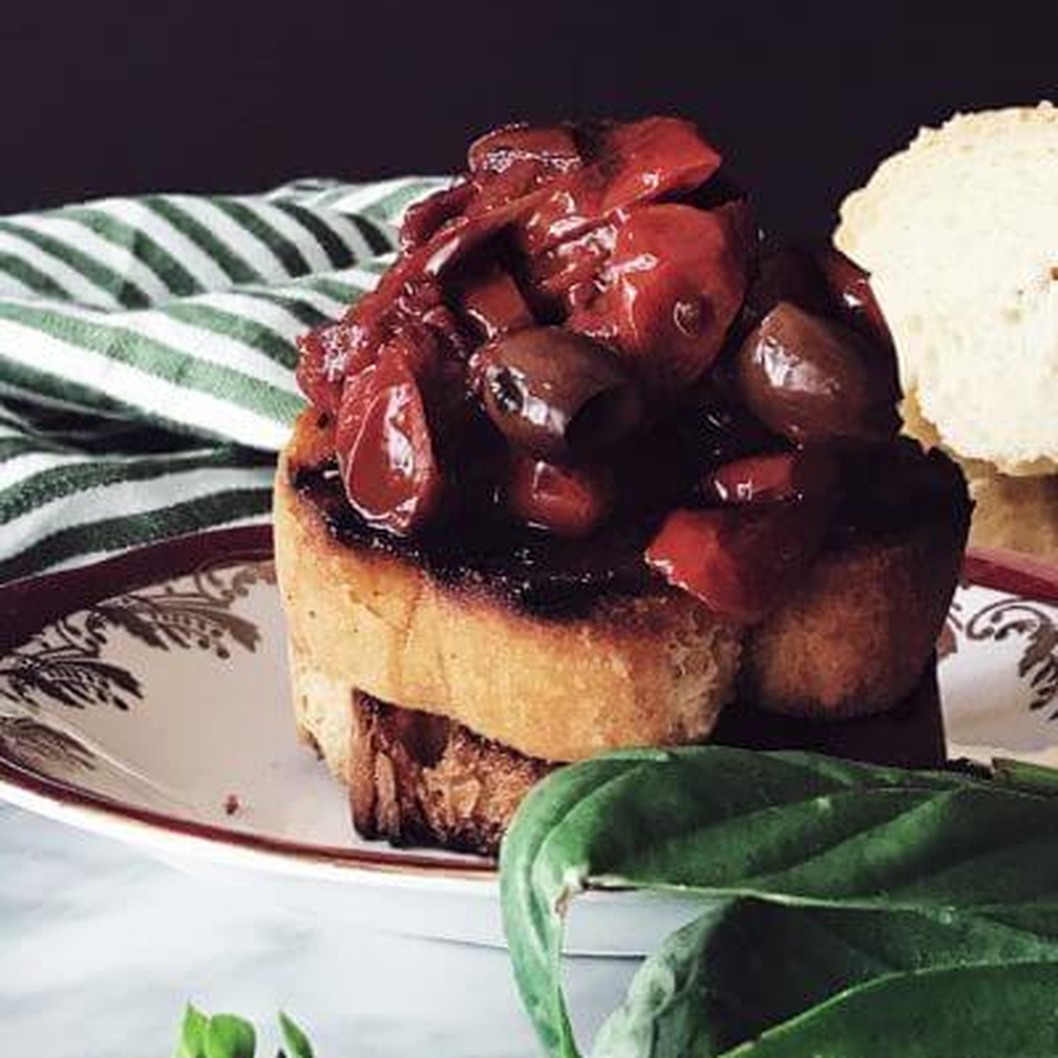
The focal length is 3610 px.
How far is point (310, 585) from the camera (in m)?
0.487
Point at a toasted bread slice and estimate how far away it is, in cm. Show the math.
Position in the image: (567, 673)
Edges: (292, 673), (937, 636)
Apparent size = √((937 − 292)² + (673 − 636)²) = 646 px
True size ≈ 8.5 cm
Distance from the camera = focal length × true size ÷ apparent size = 3610 × 8.5 ÷ 646 = 47.5 cm
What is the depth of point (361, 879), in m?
0.425
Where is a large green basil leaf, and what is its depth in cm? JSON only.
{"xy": [818, 850], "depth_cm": 37.6}
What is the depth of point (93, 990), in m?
0.453
